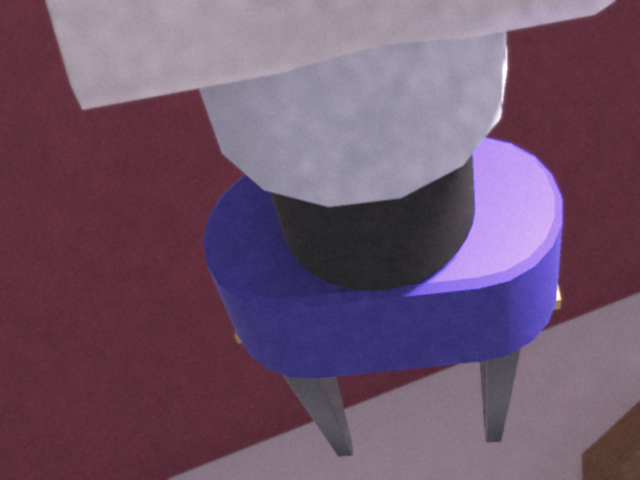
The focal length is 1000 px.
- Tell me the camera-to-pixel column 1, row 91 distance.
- Around 6.6ft.
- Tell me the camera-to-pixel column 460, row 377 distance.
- Around 9.0ft.
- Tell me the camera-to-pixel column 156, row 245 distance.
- Around 7.5ft.
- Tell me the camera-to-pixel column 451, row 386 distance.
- Around 8.8ft.
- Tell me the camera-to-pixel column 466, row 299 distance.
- Around 0.8ft.
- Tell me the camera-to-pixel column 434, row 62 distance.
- Around 0.6ft.
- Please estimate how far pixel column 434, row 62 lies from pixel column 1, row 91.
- Around 6.5ft.
